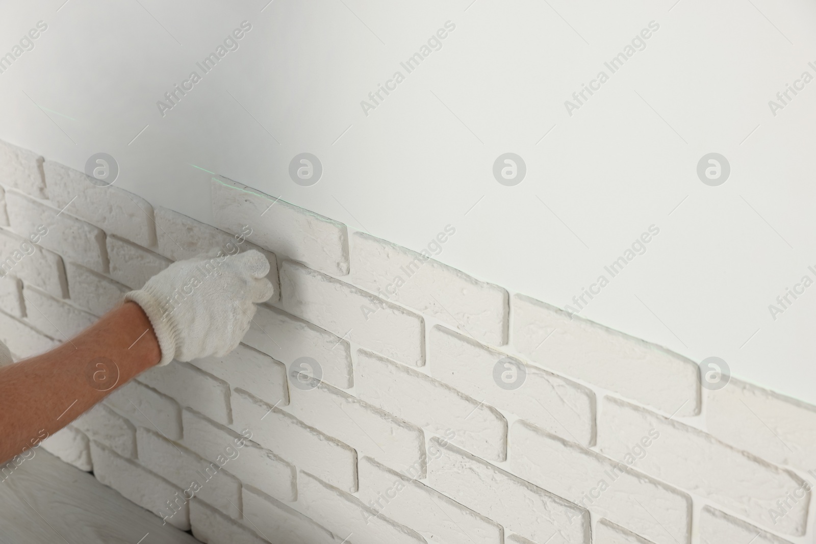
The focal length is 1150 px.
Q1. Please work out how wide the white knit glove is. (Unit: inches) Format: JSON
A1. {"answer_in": 3.7}

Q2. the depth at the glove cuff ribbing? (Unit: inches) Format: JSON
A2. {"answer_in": 42.1}

